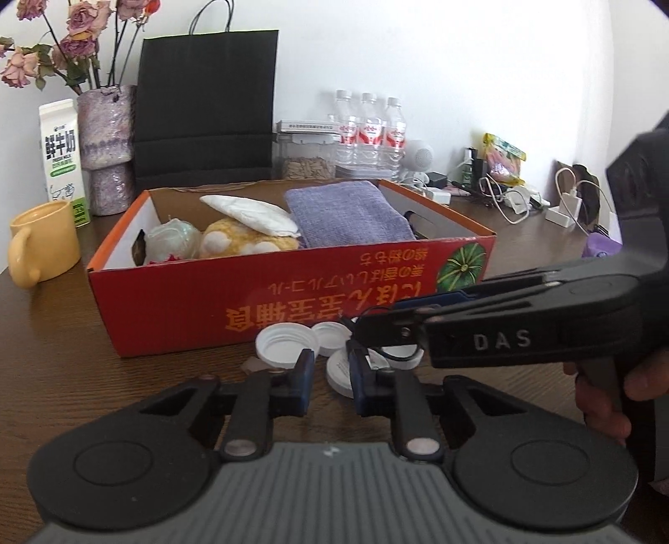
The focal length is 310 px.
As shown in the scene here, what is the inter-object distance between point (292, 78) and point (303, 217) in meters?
0.47

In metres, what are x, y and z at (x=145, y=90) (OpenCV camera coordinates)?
(-0.319, -0.323, 0.390)

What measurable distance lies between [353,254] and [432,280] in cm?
8.3

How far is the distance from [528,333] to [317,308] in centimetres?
15.1

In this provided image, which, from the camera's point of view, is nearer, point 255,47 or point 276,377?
point 276,377

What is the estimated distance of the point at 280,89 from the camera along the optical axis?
563mm

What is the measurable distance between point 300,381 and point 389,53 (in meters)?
0.76

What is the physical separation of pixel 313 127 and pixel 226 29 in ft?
0.94

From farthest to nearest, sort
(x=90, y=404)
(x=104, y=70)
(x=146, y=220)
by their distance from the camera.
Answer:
(x=104, y=70), (x=146, y=220), (x=90, y=404)

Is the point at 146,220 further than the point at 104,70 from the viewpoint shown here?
No

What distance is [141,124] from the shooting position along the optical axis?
41.6cm

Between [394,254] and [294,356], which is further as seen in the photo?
[394,254]

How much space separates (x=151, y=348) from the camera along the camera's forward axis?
0.606 ft

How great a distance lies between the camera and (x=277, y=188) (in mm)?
385

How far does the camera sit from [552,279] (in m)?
0.12

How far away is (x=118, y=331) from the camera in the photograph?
6.65 inches

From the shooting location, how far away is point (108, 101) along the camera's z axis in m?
0.36

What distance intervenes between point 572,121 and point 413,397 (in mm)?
1412

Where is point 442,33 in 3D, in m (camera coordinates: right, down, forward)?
(0.285, -0.638, 0.587)

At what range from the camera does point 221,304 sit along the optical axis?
189 mm

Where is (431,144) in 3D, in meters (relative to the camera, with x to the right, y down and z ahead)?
(0.261, -0.353, 0.740)

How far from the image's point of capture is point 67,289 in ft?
0.81

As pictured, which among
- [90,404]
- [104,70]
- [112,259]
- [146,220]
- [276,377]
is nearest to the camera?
[276,377]
